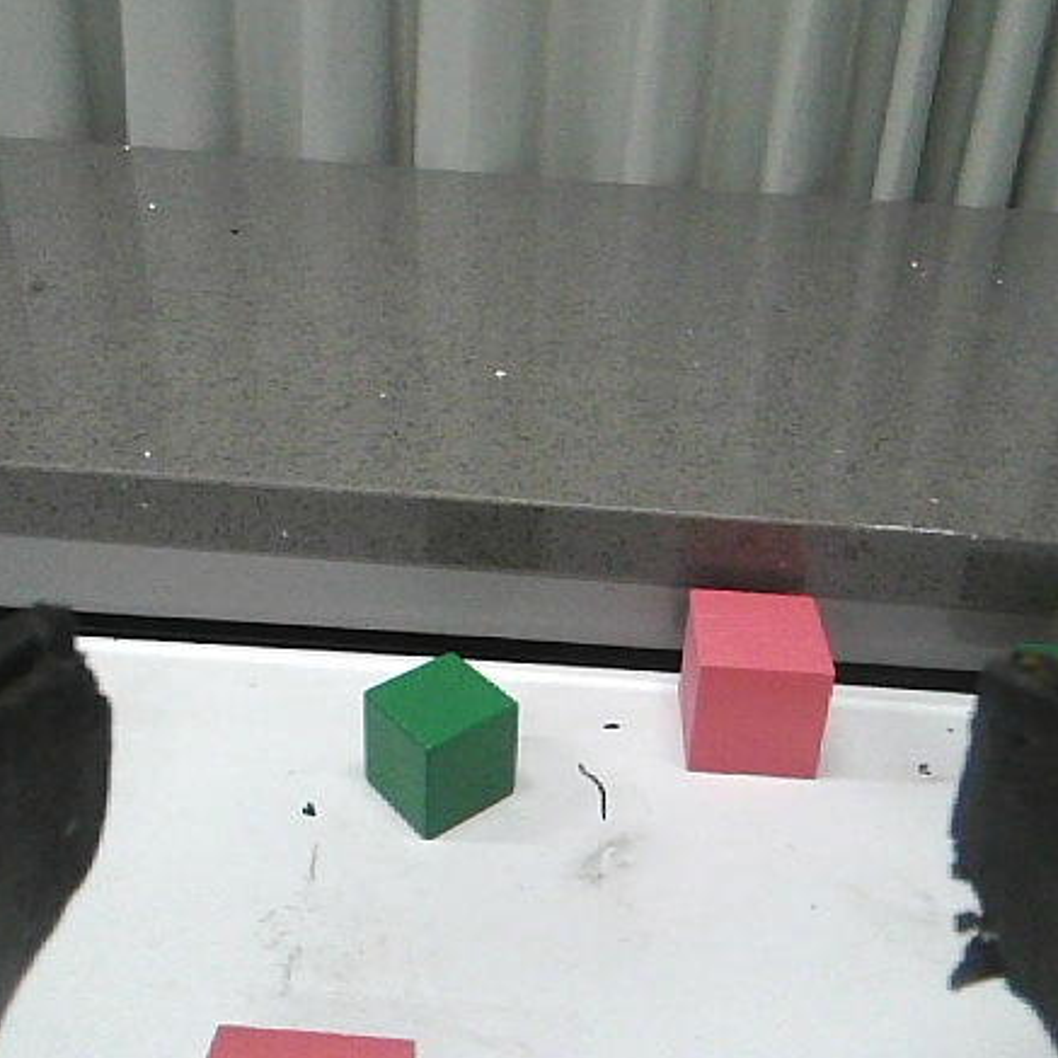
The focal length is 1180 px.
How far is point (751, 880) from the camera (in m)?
0.49
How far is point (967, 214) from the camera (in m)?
1.08
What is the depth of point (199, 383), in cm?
66.7
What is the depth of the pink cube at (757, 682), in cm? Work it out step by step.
True size ≈ 8.1 cm
Edge pixels: (751, 774), (763, 595)
Size in pixels = √((763 − 751)² + (774 − 595)²) = 179 px
Distance from the camera = focal length × true size ÷ size in pixels = 1180 × 8.1 ÷ 179 = 53.4 cm
